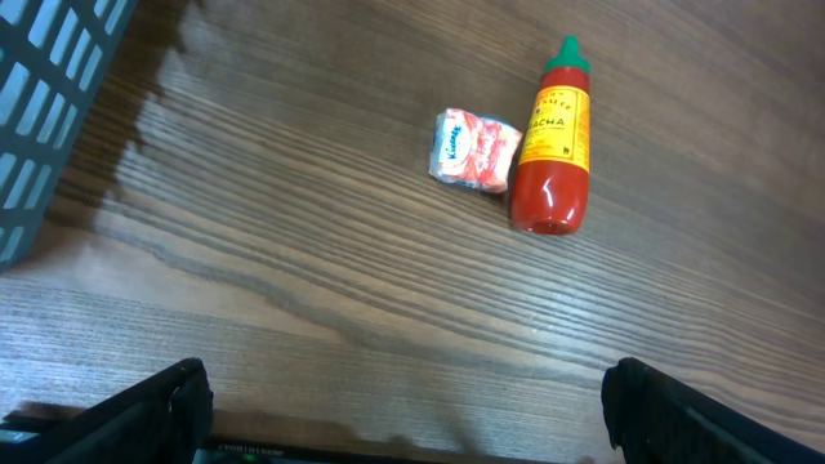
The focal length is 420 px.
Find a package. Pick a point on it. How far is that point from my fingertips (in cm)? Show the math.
Where the fingertips would meet: at (408, 381), depth ≈ 9.5 cm
Package: at (477, 141), depth ≈ 33.5 cm
Ahead = object depth − fingertip depth = 33.5 − 9.5 = 24.0 cm
Right of the fingertips ≈ 5.3 cm
Down from the fingertips ≈ -10.7 cm
Straight-line distance = √(ahead² + right² + down²) = √(24.0² + 5.3² + (-10.7)²) = 26.8 cm
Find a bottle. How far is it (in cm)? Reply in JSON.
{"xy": [551, 186], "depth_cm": 33.4}
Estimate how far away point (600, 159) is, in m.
0.411
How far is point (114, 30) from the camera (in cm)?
24.8
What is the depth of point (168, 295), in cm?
29.3
